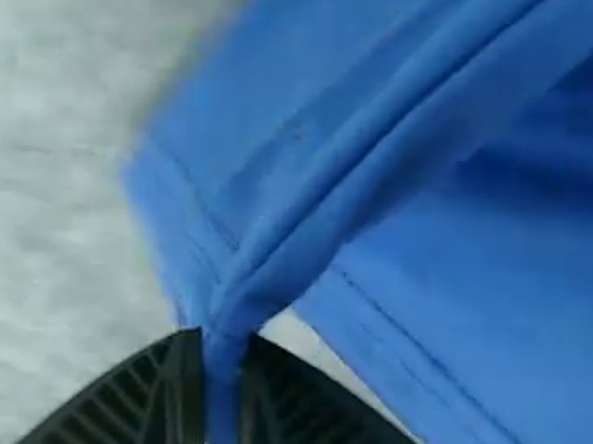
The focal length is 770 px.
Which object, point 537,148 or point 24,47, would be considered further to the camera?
point 24,47

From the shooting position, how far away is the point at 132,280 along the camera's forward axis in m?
0.238

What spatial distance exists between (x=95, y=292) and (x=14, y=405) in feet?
0.171

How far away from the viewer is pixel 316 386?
115 mm

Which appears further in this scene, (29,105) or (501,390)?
(29,105)

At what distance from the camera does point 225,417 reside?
0.127 metres

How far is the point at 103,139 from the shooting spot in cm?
23.2

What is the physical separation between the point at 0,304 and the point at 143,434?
16.6cm

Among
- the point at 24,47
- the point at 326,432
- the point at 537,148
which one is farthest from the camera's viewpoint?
the point at 24,47

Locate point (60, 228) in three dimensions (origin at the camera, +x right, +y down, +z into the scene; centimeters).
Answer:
(-7.4, 0.2, 24.0)

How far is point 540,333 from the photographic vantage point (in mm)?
198

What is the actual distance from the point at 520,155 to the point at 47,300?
15.1 cm

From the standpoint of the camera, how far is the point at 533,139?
0.623 ft

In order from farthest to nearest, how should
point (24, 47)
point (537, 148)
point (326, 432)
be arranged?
1. point (24, 47)
2. point (537, 148)
3. point (326, 432)

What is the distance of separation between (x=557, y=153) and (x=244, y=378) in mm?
106

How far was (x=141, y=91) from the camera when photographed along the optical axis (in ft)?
0.742

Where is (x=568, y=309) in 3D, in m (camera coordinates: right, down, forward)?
(0.067, 0.022, 0.196)

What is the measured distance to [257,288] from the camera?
0.130m

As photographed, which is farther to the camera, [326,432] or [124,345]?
[124,345]

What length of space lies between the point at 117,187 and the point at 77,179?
0.044ft

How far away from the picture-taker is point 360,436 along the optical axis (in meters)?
0.103

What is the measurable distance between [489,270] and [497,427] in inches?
1.67

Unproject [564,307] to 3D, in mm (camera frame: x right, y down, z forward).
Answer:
(66, 21, 196)
